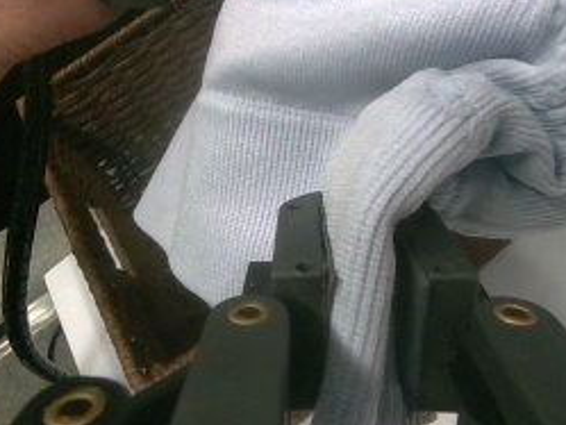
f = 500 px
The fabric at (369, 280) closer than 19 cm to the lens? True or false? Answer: true
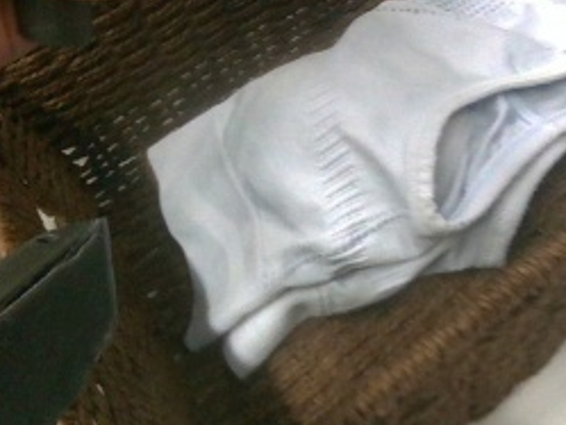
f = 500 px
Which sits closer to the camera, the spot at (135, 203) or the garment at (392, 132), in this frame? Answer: garment at (392, 132)
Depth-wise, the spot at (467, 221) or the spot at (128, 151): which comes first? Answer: spot at (467, 221)
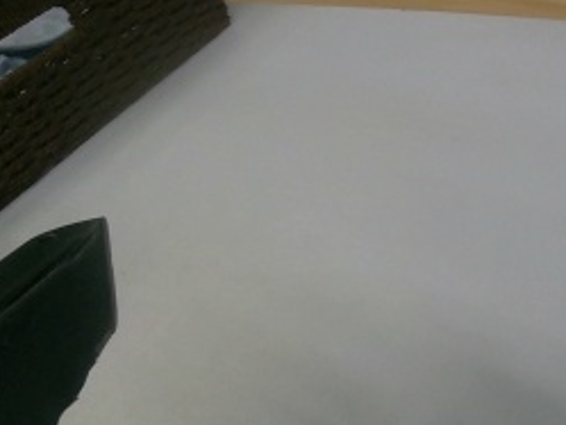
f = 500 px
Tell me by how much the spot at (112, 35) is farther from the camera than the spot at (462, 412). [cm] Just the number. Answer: 19.5
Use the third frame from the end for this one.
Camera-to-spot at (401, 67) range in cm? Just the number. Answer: 10.1
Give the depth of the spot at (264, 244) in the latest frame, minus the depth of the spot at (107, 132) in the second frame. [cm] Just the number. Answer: -5.9
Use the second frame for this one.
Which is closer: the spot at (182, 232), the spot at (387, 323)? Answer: spot at (387, 323)
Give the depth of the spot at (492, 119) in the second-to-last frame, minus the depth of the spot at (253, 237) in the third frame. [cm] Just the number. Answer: -4.8
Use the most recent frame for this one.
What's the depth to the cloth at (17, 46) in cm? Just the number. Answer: 41.2
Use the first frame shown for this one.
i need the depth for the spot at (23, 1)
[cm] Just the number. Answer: 15.0
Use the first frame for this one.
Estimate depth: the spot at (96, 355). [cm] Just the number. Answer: 35.8
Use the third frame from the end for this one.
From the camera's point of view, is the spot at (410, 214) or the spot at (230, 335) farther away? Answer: spot at (410, 214)
